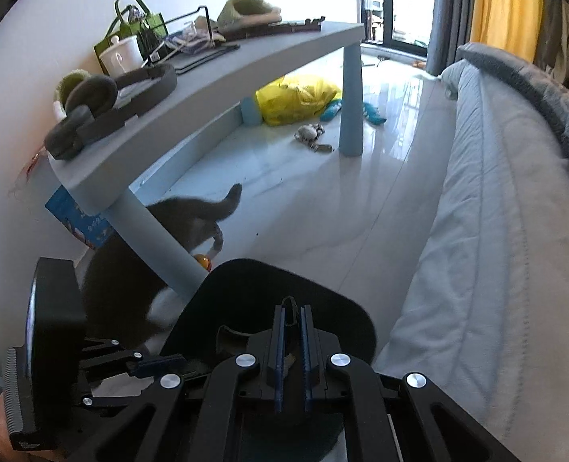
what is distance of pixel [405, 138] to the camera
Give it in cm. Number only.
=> 84.1
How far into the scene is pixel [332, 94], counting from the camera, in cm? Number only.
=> 95.8
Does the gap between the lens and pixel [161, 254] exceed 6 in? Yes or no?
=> yes
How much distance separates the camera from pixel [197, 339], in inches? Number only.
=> 11.3
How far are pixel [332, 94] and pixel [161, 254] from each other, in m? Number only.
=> 0.982
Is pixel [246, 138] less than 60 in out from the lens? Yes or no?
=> yes
